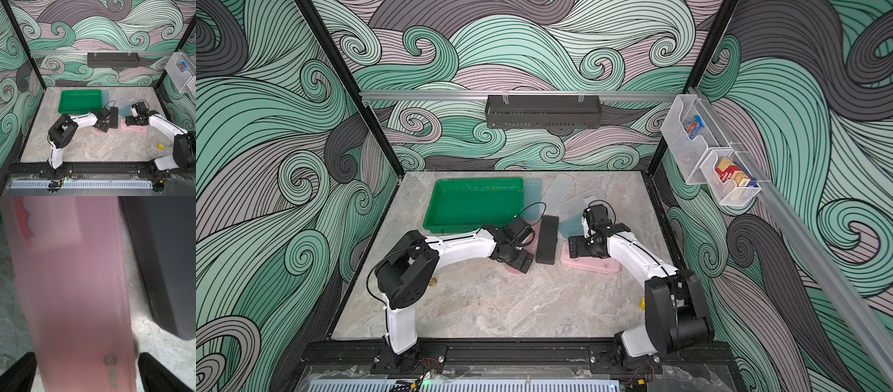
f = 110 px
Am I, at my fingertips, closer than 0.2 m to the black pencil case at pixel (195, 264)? Yes.
